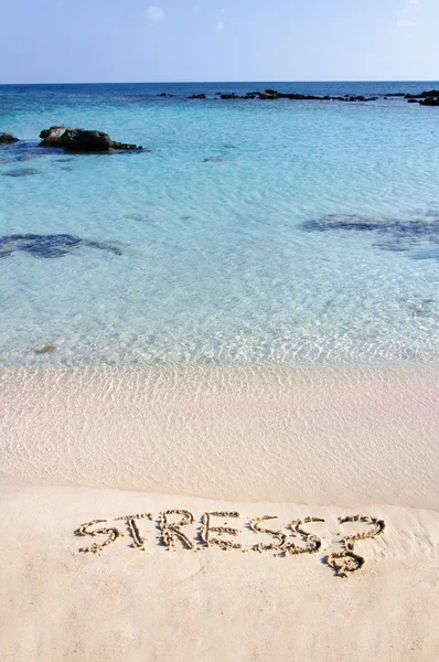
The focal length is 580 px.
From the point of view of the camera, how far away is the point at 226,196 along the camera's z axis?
14.6 metres

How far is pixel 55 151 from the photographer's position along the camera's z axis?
23.4m

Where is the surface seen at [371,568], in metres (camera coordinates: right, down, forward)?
(0.97, 1.53, 3.70)

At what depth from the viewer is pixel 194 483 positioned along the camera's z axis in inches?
182

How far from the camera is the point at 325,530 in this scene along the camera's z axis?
160 inches

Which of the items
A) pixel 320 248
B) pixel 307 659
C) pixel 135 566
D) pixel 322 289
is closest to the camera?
pixel 307 659

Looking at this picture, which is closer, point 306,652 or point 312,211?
point 306,652

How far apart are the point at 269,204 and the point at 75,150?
13086mm

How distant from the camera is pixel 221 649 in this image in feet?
10.5

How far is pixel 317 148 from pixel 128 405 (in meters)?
19.4

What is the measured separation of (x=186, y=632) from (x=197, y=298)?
221 inches

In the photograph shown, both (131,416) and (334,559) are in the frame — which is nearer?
(334,559)

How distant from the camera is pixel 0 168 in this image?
19.2 m

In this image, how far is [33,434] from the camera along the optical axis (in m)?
5.33

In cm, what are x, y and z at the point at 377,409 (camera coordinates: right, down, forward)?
(155, 77, 564)

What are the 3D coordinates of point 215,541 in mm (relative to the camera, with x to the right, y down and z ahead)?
(-26, 1441, 3945)

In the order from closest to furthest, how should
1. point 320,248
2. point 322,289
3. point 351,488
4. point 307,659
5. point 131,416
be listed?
point 307,659
point 351,488
point 131,416
point 322,289
point 320,248

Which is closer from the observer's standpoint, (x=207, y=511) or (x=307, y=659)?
(x=307, y=659)

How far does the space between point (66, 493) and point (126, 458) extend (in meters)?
0.64

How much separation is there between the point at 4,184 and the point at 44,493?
13851 mm

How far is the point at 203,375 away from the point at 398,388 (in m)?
2.09

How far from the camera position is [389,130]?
99.6 ft

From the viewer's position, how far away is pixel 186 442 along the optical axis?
518 cm
